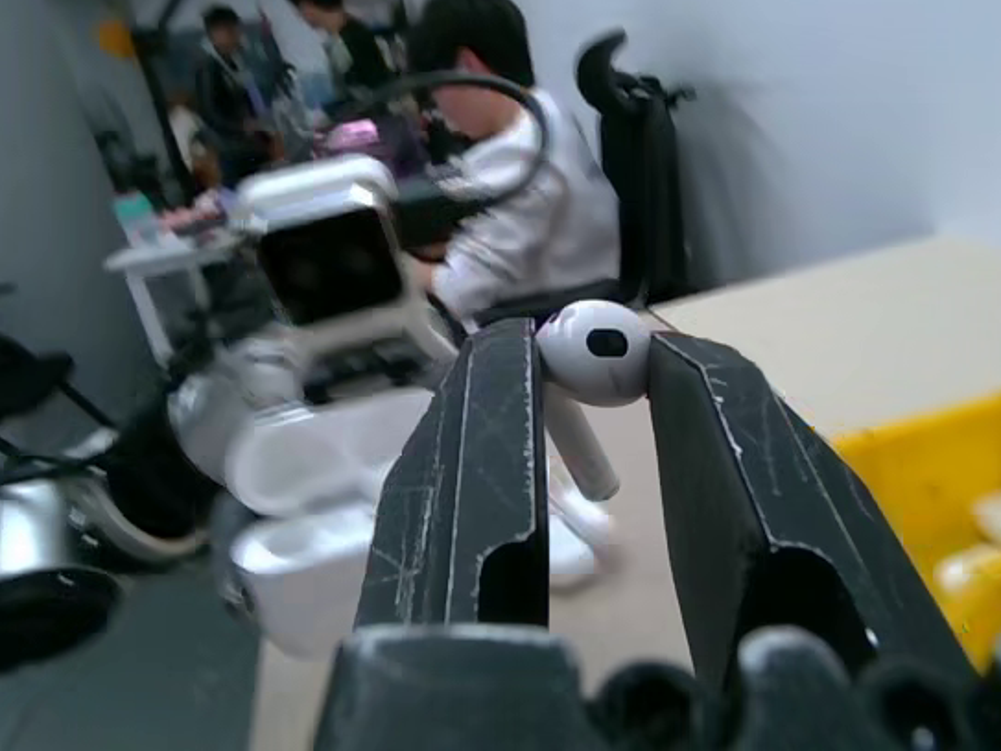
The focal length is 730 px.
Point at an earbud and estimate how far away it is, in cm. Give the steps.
Location: (596, 344)
Edge pixels: (593, 301), (593, 405)
Span in pixels = 405 - 301 = 104 px
True span ~ 1.4 cm
Depth = focal length * true span / span in pixels = 730 * 1.4 / 104 = 9.8 cm
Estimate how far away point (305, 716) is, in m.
0.364
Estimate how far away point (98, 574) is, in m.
0.310
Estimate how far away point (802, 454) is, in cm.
6.7
